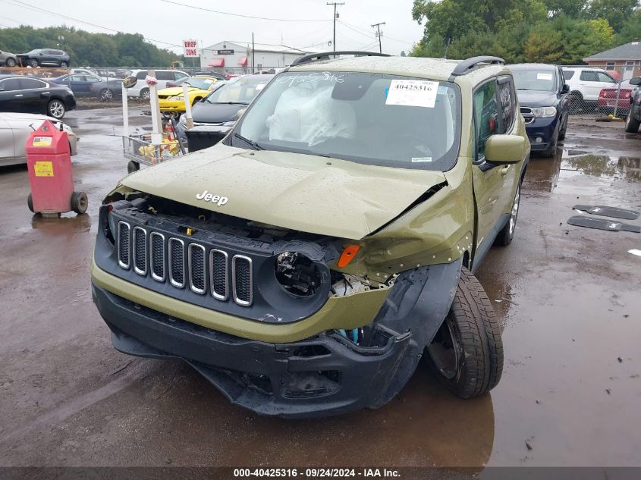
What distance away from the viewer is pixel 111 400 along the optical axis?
10.9 ft

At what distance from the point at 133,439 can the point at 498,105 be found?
3.81 metres

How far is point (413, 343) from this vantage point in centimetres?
274

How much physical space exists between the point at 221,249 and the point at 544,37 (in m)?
40.6

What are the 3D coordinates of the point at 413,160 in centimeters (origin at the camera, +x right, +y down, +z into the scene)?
(58, -50, 352)

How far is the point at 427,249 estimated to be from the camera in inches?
112

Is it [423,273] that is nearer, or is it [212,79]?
[423,273]

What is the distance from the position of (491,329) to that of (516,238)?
12.2 ft

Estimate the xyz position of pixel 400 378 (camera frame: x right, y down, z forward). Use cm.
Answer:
(40, 69, 281)

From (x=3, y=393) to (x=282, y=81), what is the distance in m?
2.93

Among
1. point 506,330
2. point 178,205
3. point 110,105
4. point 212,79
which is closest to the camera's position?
point 178,205

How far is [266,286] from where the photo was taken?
8.56 ft

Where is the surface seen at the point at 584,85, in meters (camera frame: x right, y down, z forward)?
(9.55, -5.60, 20.31)

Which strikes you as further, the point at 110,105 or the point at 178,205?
the point at 110,105

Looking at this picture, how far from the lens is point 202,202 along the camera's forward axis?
110 inches

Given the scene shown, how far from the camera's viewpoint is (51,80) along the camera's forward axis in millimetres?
26672

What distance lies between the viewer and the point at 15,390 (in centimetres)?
338

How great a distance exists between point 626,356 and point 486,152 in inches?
67.9

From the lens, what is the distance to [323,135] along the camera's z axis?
3852 millimetres

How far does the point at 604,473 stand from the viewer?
9.11ft

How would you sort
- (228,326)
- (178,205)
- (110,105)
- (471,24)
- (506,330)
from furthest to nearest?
(471,24), (110,105), (506,330), (178,205), (228,326)

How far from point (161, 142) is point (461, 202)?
6.03 metres
